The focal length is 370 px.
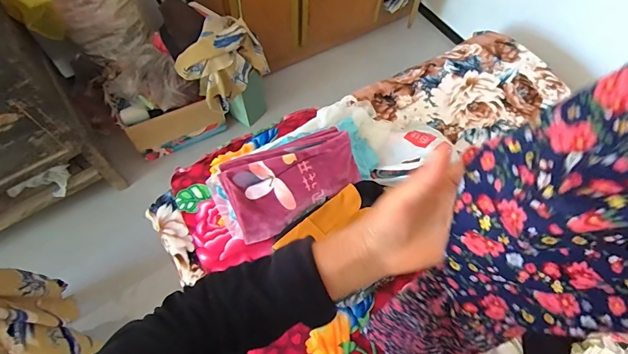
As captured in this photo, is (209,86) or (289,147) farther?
(209,86)

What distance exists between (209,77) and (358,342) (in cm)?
107.7

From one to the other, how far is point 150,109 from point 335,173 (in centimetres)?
97.1

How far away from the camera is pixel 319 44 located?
6.448ft

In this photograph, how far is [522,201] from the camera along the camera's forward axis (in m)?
0.237

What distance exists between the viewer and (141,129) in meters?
1.574

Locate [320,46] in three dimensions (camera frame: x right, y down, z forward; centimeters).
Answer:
(3.4, -69.2, 198.2)

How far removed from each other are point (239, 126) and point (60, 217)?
2.877 ft

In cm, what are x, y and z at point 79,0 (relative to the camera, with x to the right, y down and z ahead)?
(-88.8, -66.6, 143.2)

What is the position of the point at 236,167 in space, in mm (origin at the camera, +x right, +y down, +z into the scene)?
(-194, -24, 933)

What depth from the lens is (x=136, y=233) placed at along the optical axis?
1956mm

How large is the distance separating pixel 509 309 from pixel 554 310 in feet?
0.119

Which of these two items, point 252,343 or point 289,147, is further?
point 289,147

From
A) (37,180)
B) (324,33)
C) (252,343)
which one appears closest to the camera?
(252,343)

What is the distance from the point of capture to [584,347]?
0.823 metres

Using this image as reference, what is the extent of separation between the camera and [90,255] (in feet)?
6.102

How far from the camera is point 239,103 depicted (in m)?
1.655

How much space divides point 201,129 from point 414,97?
3.136 feet

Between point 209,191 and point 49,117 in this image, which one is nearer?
point 209,191

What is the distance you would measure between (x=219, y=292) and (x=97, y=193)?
1.575m

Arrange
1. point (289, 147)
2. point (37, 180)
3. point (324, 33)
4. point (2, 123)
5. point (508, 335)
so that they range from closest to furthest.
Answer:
point (508, 335) < point (289, 147) < point (2, 123) < point (37, 180) < point (324, 33)

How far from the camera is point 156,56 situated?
1.457 metres

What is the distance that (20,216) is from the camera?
147.2cm
